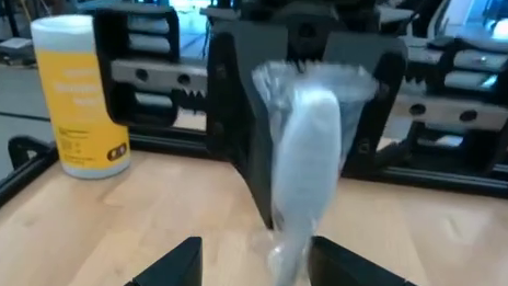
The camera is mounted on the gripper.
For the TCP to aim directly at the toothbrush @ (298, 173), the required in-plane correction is 10mm right and 27mm up.
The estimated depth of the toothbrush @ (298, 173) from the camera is 90mm.
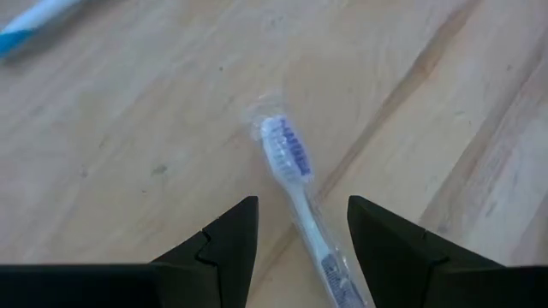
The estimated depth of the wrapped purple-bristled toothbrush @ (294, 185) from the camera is 126mm.
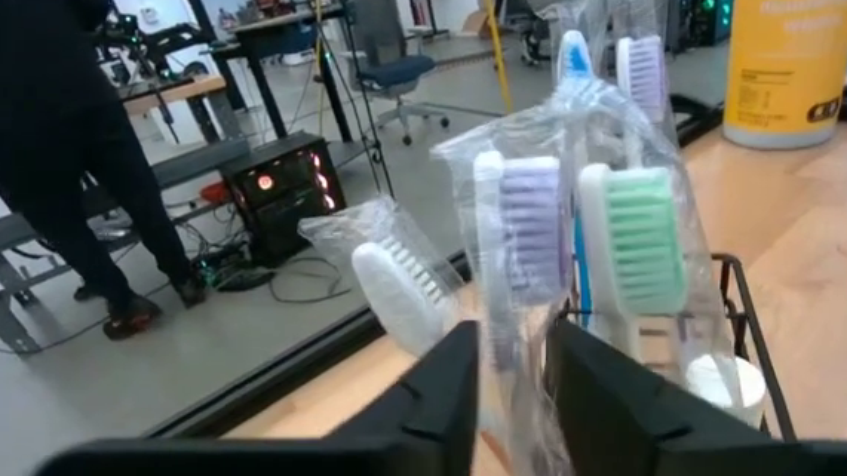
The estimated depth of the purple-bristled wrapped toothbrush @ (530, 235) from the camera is 94mm.
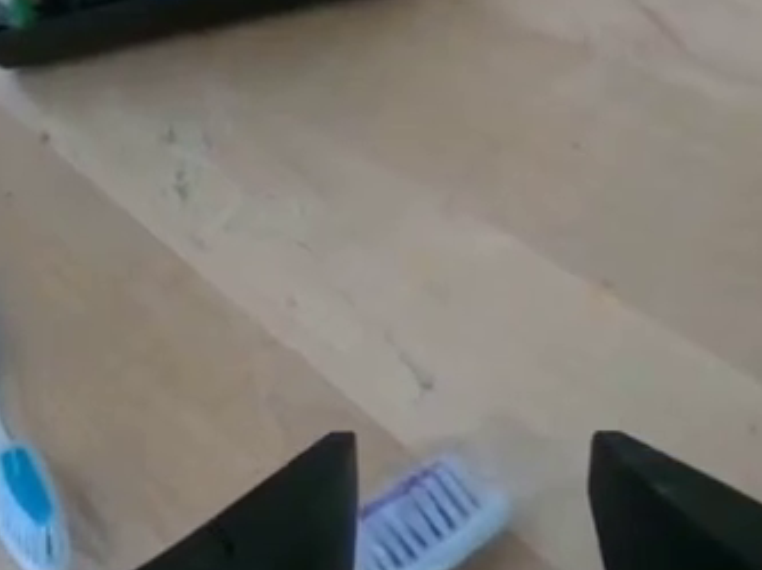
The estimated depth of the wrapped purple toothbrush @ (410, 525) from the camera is 132mm.
